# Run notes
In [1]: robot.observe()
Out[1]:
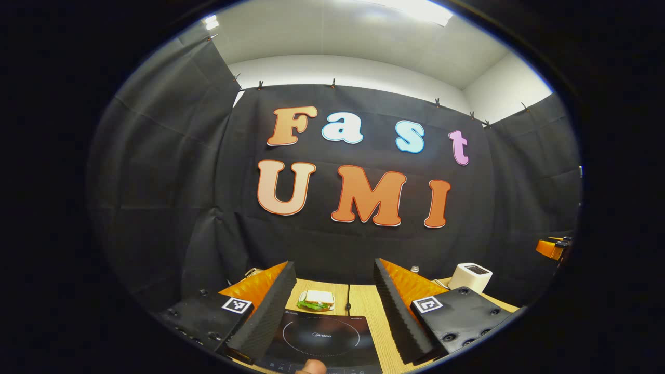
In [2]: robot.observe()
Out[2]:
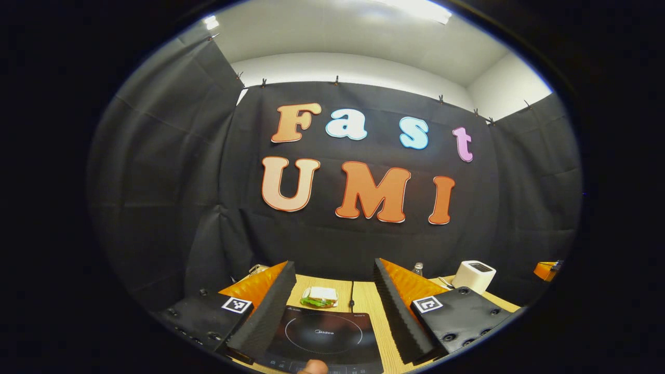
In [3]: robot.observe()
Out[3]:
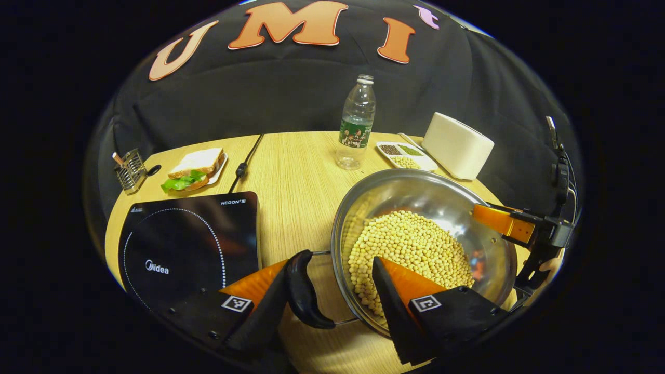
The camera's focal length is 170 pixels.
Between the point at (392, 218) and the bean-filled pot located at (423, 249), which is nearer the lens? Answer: The bean-filled pot located at (423, 249).
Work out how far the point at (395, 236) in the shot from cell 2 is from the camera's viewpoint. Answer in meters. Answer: 0.807 m.
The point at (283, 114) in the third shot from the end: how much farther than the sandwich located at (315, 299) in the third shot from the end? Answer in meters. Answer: 0.400 m.
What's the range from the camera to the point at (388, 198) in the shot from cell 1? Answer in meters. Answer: 0.822 m.
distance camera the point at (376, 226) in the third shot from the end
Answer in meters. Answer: 0.815 m.
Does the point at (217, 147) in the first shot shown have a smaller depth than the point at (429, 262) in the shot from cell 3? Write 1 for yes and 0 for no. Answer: 0
